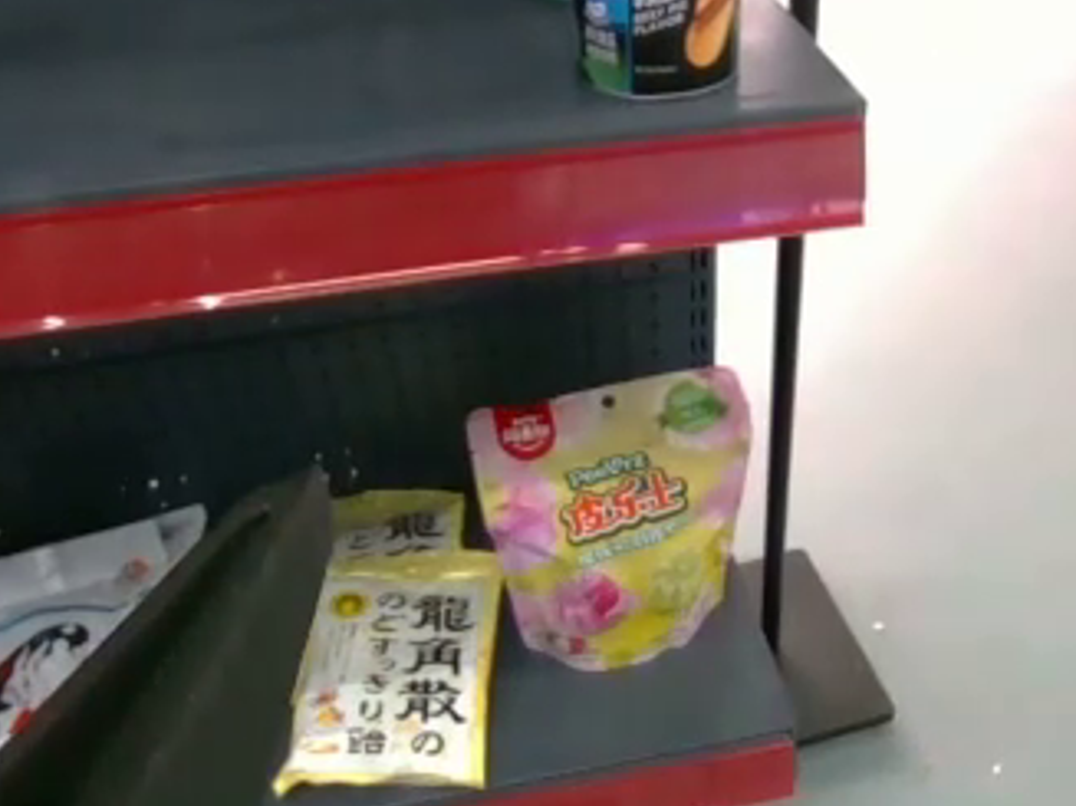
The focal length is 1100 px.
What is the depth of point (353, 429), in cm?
83.8
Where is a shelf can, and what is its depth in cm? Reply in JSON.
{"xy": [663, 18], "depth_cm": 40.9}
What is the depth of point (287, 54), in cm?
47.7
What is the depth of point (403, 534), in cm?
82.8
